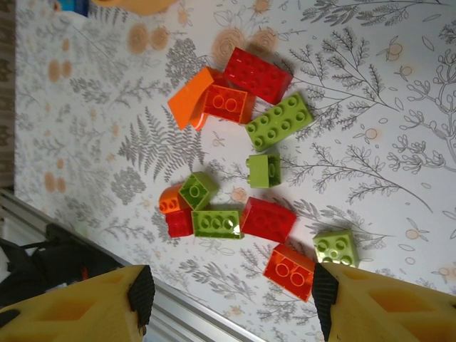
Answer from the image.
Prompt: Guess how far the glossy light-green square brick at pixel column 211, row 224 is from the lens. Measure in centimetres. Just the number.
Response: 31.8

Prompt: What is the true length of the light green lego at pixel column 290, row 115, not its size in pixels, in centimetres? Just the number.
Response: 6.3

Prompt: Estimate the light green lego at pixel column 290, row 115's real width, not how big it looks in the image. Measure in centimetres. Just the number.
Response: 3.2

